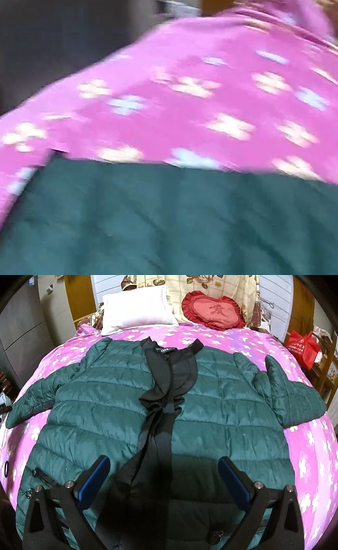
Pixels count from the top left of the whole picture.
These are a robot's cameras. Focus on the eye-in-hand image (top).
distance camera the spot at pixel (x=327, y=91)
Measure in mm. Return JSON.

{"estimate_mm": 414}

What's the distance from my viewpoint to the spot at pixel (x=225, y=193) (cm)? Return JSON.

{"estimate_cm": 20.7}

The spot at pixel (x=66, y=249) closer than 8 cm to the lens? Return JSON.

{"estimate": false}

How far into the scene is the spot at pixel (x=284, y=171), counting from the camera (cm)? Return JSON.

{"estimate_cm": 27.8}

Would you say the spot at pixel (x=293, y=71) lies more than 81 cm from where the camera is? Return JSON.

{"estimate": false}

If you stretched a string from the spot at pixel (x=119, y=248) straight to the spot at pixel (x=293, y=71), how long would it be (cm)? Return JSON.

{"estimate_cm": 36.5}

